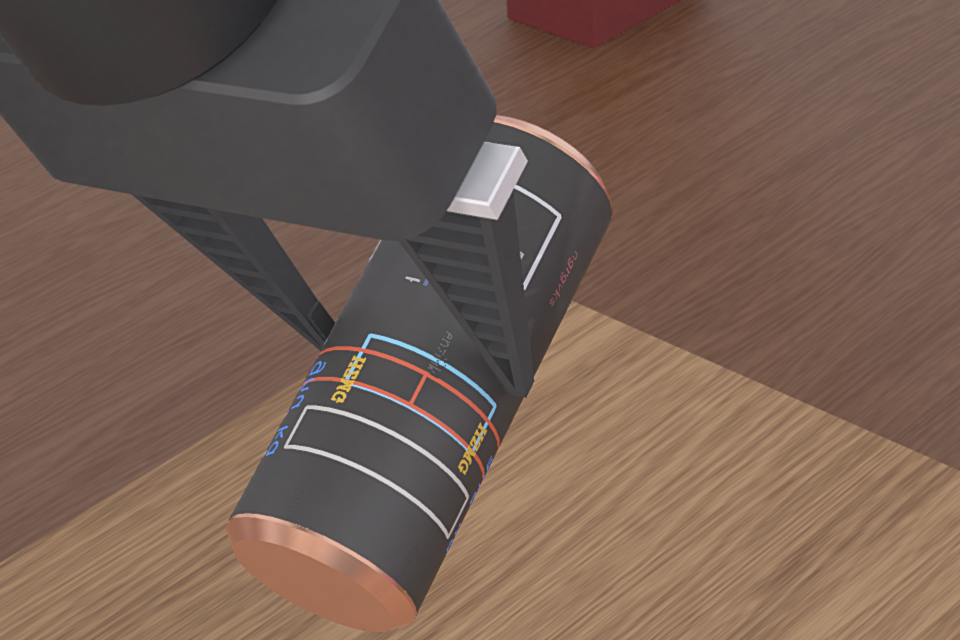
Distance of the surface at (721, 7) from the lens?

Depth: 3.42 m.

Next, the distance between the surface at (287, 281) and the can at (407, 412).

Roughly 0.05 m in a straight line.

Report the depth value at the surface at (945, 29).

About 3.32 m from the camera.

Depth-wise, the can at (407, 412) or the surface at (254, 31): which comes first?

The surface at (254, 31), by the look of it.

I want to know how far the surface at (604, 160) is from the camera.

Looks like 3.04 m.

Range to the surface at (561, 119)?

The depth is 3.14 m.

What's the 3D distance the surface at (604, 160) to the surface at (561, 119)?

Somewhere around 0.13 m.

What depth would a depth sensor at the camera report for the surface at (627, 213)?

I'd estimate 2.92 m.

